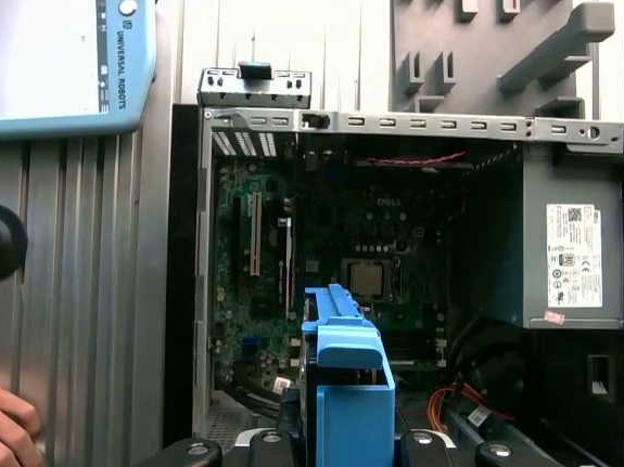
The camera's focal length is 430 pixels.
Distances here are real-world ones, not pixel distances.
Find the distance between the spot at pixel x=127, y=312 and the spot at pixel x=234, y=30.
0.331 meters

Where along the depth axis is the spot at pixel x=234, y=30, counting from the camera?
0.478 meters

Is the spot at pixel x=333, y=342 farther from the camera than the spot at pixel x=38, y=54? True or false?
false

